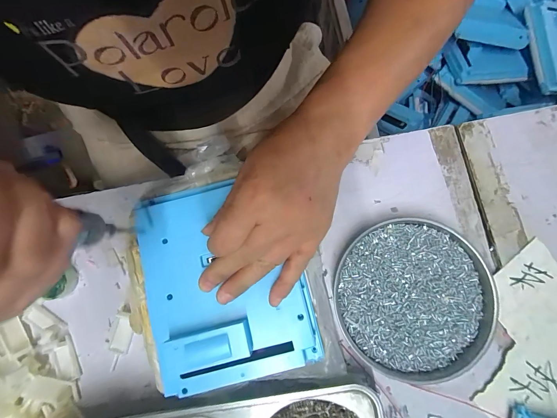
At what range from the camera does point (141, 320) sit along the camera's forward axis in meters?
0.25

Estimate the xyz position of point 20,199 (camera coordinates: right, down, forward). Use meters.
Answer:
(-0.105, -0.004, 0.120)

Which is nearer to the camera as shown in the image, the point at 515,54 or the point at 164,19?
the point at 164,19

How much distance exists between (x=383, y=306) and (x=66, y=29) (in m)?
0.31

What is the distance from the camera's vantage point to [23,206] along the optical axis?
0.12 m

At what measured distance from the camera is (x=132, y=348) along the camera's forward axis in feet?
0.92

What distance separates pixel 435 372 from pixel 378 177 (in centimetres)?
18.4

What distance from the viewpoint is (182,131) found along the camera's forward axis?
0.35m

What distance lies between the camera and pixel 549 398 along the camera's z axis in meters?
0.25

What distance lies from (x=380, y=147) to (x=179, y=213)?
20.9 centimetres

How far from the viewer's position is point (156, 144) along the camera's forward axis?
13.78 inches

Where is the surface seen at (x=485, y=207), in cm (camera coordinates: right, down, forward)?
(20.2, -0.1, 28.8)

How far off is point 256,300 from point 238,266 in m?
0.04

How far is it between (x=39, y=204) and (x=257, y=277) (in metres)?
0.14

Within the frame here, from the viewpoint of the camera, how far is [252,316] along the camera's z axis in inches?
9.03

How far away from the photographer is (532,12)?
523 mm

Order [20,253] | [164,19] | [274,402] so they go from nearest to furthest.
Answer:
[20,253] < [164,19] < [274,402]

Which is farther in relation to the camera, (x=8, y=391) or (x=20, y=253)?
(x=8, y=391)

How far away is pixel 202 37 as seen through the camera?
0.670 feet

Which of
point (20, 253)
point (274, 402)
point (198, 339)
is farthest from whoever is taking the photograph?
point (274, 402)

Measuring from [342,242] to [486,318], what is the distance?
13.9 cm

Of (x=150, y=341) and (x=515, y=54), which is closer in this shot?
(x=150, y=341)

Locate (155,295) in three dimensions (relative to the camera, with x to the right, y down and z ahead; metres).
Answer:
(-0.099, 0.070, 0.238)
